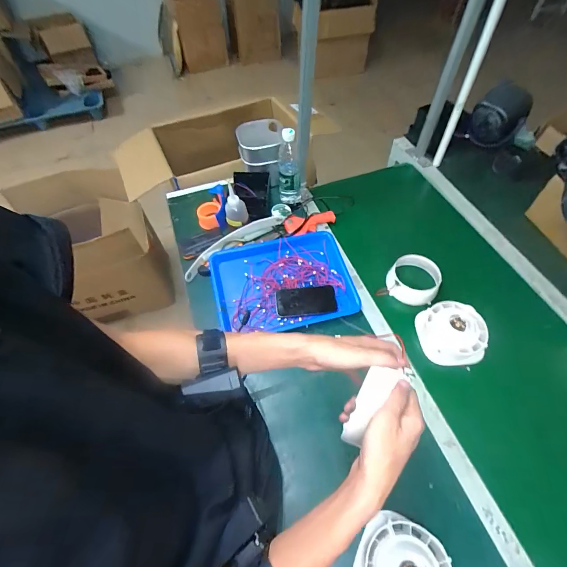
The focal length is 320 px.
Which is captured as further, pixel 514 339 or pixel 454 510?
pixel 514 339

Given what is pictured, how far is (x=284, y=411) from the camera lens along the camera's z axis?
67.0cm

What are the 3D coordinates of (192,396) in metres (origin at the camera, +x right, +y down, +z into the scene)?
(-0.104, 0.130, 0.373)

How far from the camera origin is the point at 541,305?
841 millimetres

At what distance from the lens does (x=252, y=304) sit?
78.5cm

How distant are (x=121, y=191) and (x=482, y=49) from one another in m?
1.37

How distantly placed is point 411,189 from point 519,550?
90.6 cm

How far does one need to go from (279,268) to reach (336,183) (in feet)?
1.51

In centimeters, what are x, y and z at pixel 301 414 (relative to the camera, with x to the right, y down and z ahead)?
(3.8, 26.9, 66.8)

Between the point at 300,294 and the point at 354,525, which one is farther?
the point at 300,294

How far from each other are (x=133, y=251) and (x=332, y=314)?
2.900 feet

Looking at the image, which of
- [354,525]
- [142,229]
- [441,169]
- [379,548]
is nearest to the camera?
[354,525]

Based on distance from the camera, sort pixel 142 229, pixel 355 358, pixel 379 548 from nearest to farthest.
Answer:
pixel 355 358
pixel 379 548
pixel 142 229

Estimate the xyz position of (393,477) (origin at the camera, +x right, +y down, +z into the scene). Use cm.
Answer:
(11.2, 19.7, 32.9)

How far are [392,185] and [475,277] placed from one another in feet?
1.26

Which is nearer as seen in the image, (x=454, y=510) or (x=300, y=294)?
(x=454, y=510)

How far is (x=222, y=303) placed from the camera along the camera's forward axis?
0.76 meters

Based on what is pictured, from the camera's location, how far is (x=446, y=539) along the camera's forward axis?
1.817ft

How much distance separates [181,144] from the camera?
1247 millimetres

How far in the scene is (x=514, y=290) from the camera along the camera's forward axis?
2.885ft

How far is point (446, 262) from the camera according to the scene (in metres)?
0.98

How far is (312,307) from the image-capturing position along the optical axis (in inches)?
30.10

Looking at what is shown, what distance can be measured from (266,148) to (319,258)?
35.3 centimetres
